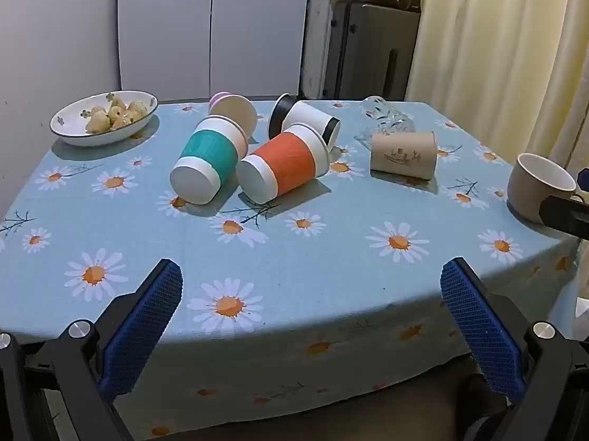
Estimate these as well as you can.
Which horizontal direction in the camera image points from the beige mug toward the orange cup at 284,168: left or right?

left

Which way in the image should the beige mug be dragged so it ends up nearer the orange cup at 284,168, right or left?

left

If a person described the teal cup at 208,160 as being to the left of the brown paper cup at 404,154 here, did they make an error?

no

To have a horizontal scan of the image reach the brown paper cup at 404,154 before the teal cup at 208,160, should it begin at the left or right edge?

right

